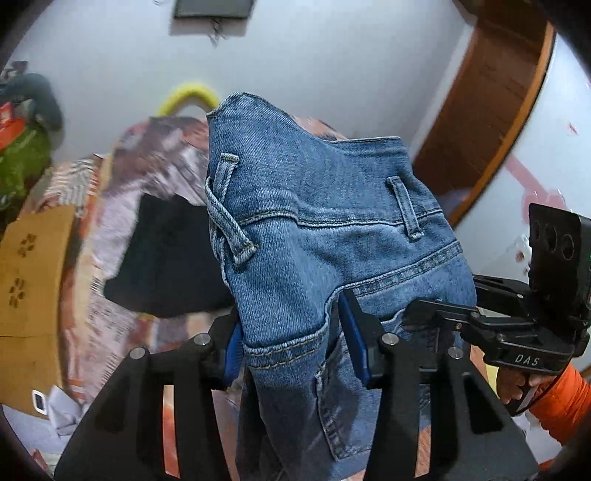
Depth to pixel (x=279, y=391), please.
9.5 cm

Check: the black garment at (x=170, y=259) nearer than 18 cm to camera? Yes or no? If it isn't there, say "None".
No

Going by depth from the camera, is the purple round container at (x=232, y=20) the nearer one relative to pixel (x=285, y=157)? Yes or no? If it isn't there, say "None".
None

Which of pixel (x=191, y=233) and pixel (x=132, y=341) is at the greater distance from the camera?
Pixel (x=191, y=233)

